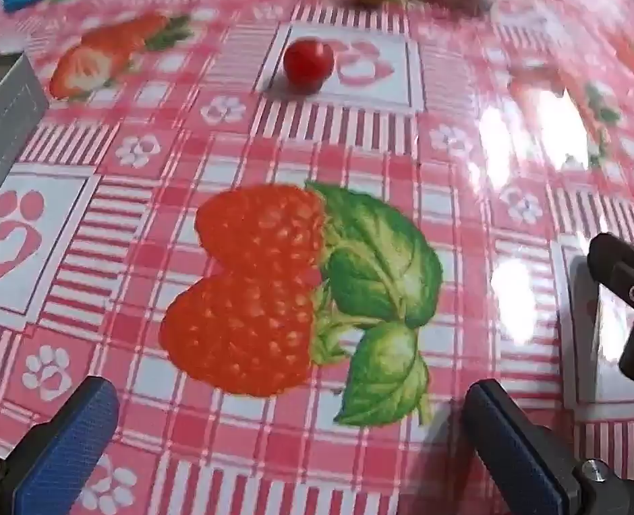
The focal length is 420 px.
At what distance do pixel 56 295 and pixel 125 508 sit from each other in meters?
0.072

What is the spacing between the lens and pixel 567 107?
0.192 meters

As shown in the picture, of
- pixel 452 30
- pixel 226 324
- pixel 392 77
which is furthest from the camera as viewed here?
pixel 452 30

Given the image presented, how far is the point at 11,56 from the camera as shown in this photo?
13.7 centimetres

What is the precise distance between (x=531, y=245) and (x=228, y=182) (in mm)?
112

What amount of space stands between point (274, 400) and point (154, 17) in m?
0.255

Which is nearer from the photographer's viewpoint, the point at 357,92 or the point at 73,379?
the point at 73,379

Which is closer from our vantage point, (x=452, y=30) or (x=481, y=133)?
(x=481, y=133)

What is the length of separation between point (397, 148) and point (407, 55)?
0.270ft

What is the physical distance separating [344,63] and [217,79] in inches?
2.54

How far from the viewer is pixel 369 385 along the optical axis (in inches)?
4.23

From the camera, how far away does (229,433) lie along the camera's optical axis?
0.323ft

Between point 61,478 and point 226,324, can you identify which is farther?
point 226,324

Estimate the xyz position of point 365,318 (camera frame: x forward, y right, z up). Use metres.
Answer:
(0.119, 0.014, -0.018)

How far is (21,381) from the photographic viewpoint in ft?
0.326

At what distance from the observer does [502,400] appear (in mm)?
92

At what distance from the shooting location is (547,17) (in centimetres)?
27.6

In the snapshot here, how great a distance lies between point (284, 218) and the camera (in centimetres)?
13.7

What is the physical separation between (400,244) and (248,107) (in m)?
0.092

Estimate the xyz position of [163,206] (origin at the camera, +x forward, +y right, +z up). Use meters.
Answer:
(0.139, -0.054, 0.018)

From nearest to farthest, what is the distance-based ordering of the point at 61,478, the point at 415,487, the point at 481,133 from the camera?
the point at 61,478 → the point at 415,487 → the point at 481,133

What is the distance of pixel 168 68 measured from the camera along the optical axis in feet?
0.627

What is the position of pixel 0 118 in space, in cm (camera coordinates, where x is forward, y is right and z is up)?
(13.0, -13.1, 5.9)
